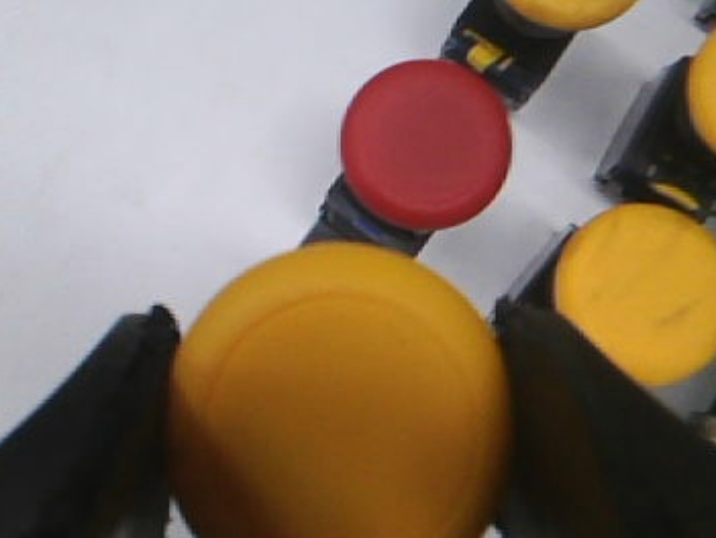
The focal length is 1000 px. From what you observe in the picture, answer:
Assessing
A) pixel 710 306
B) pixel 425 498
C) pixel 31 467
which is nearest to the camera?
pixel 31 467

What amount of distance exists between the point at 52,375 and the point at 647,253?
6.44 inches

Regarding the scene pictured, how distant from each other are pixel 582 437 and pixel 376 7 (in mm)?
223

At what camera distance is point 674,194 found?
25.8 cm

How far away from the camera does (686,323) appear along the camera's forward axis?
21.5 centimetres

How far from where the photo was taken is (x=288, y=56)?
294 mm

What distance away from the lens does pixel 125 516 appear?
9.9 centimetres

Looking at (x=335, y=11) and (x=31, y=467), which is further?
(x=335, y=11)

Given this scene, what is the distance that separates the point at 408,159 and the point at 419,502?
0.115 meters

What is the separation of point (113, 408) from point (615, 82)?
235 mm

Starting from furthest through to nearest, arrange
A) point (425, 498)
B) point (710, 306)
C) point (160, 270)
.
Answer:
point (160, 270) > point (710, 306) > point (425, 498)

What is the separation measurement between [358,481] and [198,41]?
0.209 meters

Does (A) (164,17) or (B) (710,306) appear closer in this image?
(B) (710,306)

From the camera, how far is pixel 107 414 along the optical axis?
0.097m

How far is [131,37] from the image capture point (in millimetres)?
292

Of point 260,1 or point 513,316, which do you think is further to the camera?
point 260,1

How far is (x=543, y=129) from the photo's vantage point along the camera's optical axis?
0.297 meters

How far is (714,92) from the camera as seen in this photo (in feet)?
0.726

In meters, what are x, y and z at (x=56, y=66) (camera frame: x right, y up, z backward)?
(-0.089, 0.060, -0.290)

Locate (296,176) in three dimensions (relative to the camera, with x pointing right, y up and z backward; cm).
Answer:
(-1.8, 2.7, -29.1)

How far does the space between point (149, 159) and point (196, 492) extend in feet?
0.620

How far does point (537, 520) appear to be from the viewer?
111 mm

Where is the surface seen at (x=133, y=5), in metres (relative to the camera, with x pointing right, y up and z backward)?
(-0.068, 0.079, -0.293)
